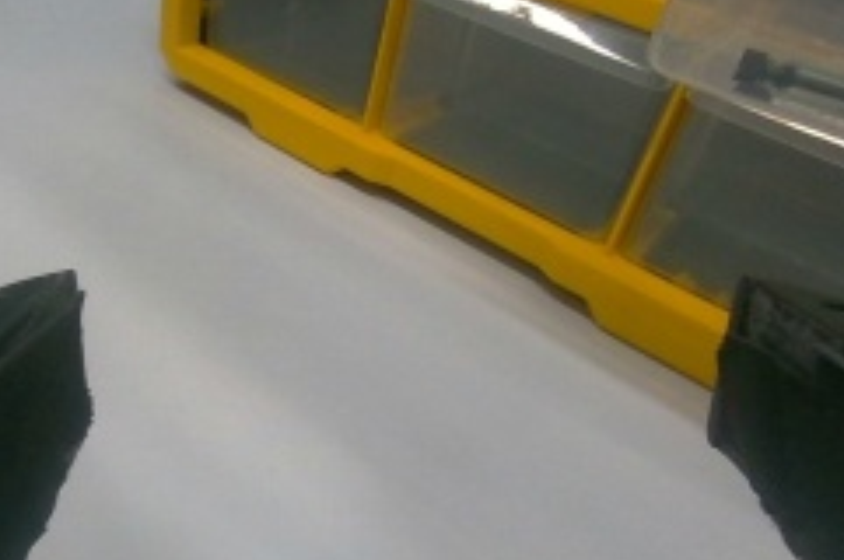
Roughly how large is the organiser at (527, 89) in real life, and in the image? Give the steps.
Actual span ≈ 10.7 cm
Edge pixels: (400, 58), (642, 142)
Span in pixels = √((642 − 400)² + (142 − 58)²) = 256 px
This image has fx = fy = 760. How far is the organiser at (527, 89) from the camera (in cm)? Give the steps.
Distance = focal length × actual span ÷ span in pixels = 760 × 10.7 ÷ 256 = 31.8 cm
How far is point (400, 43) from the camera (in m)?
0.326
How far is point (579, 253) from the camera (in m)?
0.295
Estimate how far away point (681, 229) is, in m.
0.277
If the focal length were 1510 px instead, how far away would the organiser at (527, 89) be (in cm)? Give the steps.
Distance = focal length × actual span ÷ span in pixels = 1510 × 10.7 ÷ 256 = 63.1 cm
